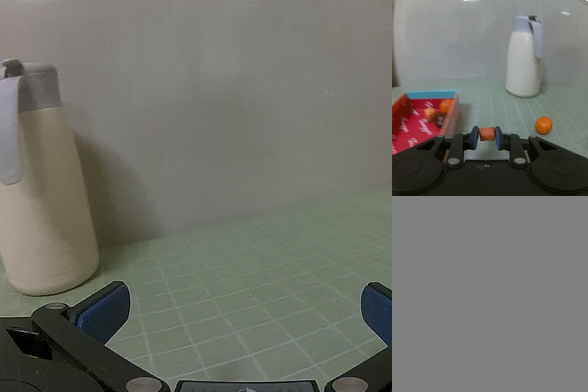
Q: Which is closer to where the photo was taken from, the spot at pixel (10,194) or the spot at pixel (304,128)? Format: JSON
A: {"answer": "spot at pixel (10,194)"}
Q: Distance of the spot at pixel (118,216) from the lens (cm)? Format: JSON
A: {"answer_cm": 53.6}
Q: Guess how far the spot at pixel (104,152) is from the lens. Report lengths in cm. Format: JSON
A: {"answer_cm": 51.5}
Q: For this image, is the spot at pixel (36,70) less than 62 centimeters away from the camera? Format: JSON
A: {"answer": true}
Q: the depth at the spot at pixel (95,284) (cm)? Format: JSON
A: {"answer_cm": 40.1}
